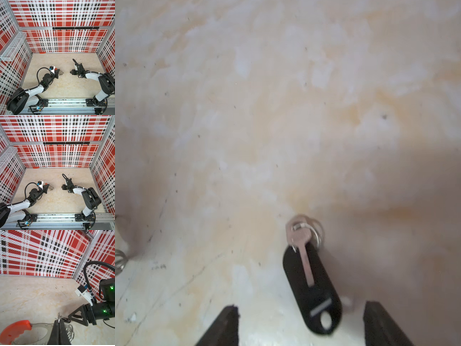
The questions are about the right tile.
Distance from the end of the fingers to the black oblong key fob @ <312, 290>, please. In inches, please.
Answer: roughly 1.2 inches
